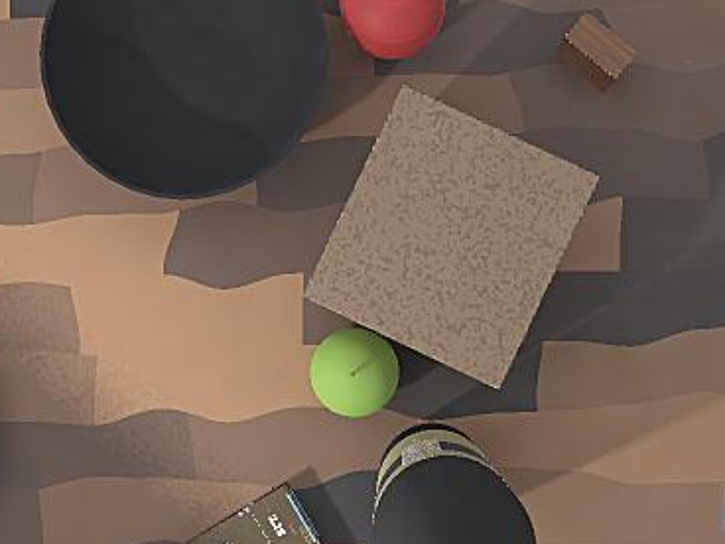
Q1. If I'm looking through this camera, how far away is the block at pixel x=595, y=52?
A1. 50.7 centimetres

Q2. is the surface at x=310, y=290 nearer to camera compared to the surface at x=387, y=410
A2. yep

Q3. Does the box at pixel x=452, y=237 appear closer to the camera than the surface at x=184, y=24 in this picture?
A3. yep

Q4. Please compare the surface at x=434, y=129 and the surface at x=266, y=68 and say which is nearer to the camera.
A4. the surface at x=434, y=129

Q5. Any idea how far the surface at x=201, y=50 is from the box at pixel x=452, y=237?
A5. 24.4 centimetres

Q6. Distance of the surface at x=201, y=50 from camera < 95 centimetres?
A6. yep

